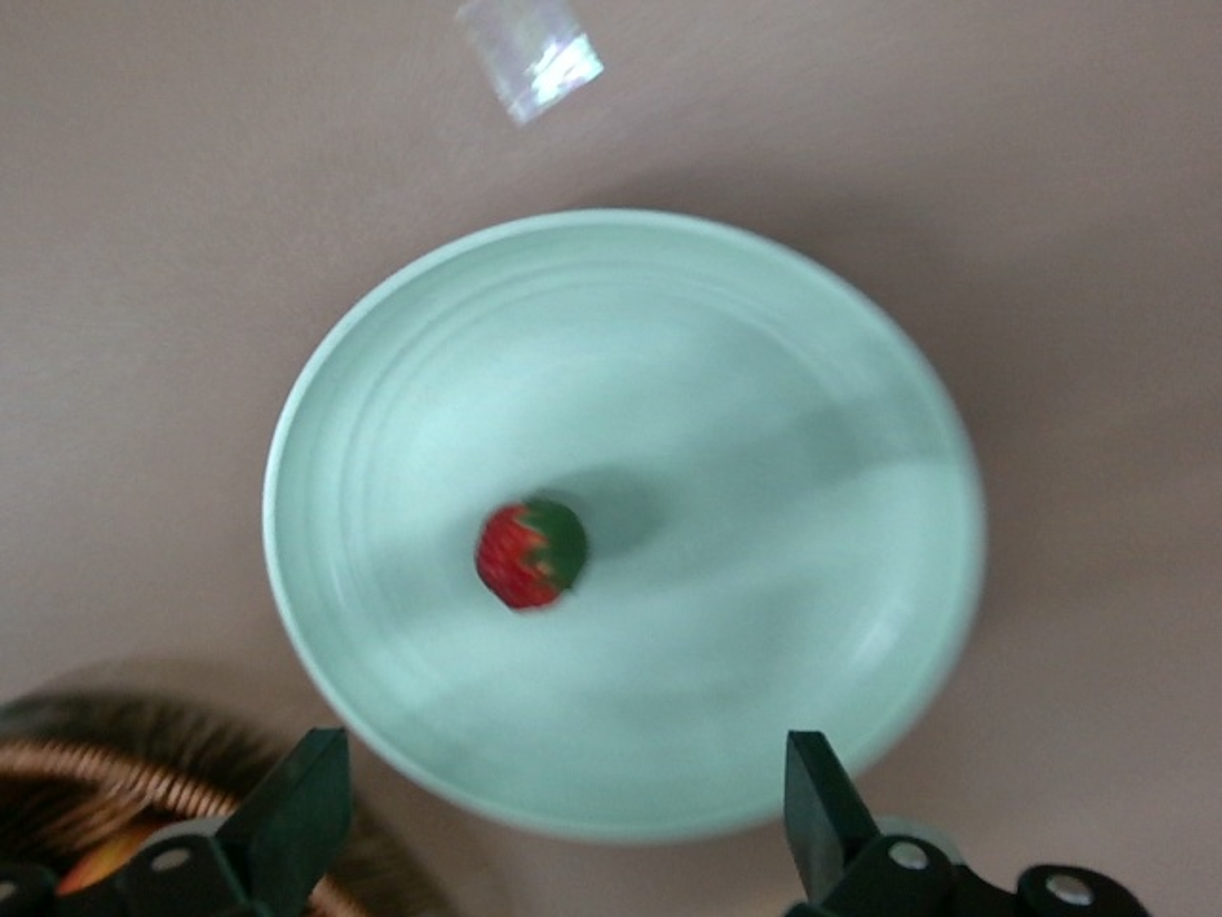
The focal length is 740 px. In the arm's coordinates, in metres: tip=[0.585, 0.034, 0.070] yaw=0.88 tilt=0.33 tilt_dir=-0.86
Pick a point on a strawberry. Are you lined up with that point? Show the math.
Strawberry: pixel (531, 549)
Spot straight below the gripper: (596, 572)
Offset right in the picture ≈ -0.015 m
Offset up in the picture ≈ 0.021 m
Picture right, in the arm's axes = (cos(yaw), sin(yaw)) = (cos(0.88), sin(0.88)) = (0.637, 0.771)
Picture up, in the arm's axes = (-sin(yaw), cos(yaw)) = (-0.771, 0.637)
Move = offset right · picture right + offset up · picture up = -0.015 · (0.637, 0.771) + 0.021 · (-0.771, 0.637) = (-0.026, 0.002) m
Goal = tip + move = (0.585, 0.034) + (-0.026, 0.002) = (0.559, 0.036) m
Distance to move = √((-0.026)² + 0.002²) = 0.026 m
Lined up (within 0.02 m)? 0.026 ≥ 0.02, so no
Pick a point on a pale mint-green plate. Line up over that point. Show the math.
Pale mint-green plate: pixel (757, 449)
Spot straight below the gripper: (596, 572)
Offset right in the picture ≈ 0.048 m
Offset up in the picture ≈ 0.041 m
Picture right, in the arm's axes = (cos(yaw), sin(yaw)) = (cos(0.88), sin(0.88)) = (0.637, 0.771)
Picture up, in the arm's axes = (-sin(yaw), cos(yaw)) = (-0.771, 0.637)
Move = offset right · picture right + offset up · picture up = 0.048 · (0.637, 0.771) + 0.041 · (-0.771, 0.637) = (-0.001, 0.063) m
Goal = tip + move = (0.585, 0.034) + (-0.001, 0.063) = (0.584, 0.097) m
Distance to move = √((-0.001)² + 0.063²) = 0.063 m
Lined up before the move (within 0.02 m)? 0.063 ≥ 0.02, so no
